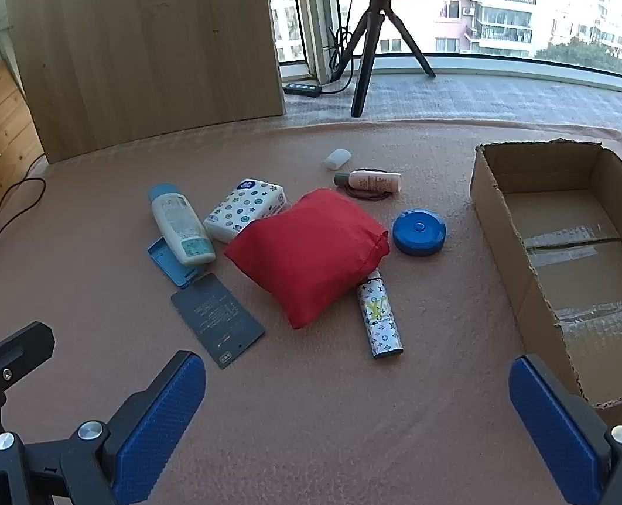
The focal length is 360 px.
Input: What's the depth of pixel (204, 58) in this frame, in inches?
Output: Its depth is about 18.9 in.
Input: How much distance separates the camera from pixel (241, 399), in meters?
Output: That's 0.262 m.
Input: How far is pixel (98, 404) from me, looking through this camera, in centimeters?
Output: That's 27.3 cm.
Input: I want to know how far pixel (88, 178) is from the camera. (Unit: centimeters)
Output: Around 53.8 cm.
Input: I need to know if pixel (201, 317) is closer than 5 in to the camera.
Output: No
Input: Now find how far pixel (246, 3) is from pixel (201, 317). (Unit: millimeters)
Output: The distance is about 423 mm.
